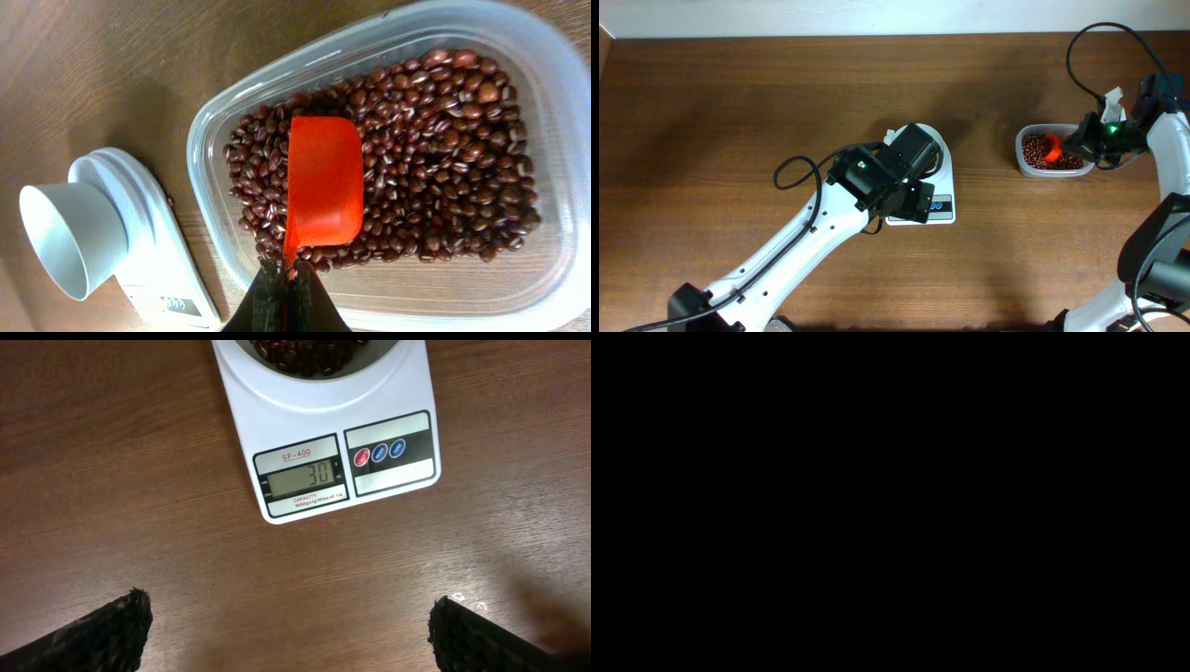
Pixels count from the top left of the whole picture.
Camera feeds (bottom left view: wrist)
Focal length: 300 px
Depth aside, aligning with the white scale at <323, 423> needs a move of 21 millimetres right and 28 millimetres up.
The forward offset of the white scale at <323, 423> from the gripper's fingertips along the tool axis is 164 millimetres.
